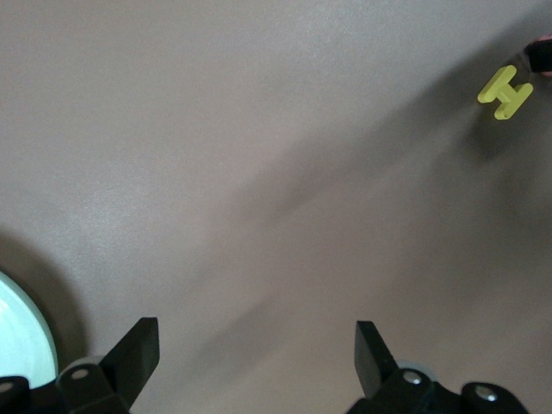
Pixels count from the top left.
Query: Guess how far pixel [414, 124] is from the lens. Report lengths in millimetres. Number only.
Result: 260
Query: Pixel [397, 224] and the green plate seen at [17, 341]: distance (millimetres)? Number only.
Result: 307
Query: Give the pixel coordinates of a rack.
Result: Rack not visible
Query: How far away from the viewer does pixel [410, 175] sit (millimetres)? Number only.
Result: 267
